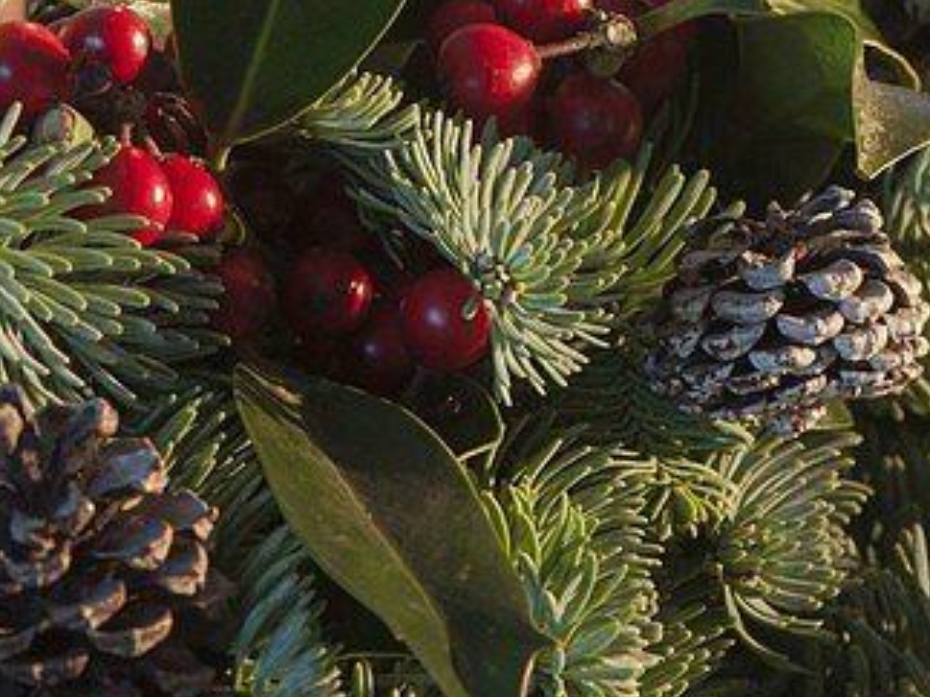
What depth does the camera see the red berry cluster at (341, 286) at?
0.703 m
